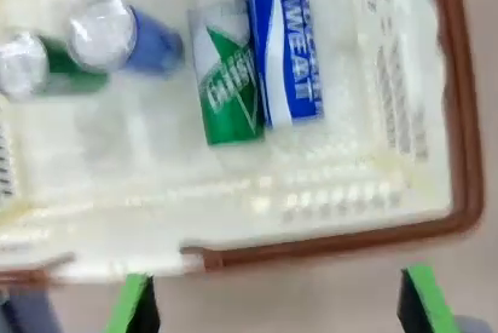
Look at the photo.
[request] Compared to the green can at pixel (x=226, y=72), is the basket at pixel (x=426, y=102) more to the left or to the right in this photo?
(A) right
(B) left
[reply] A
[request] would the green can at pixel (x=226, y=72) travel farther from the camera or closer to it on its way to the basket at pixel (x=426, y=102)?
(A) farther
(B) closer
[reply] B
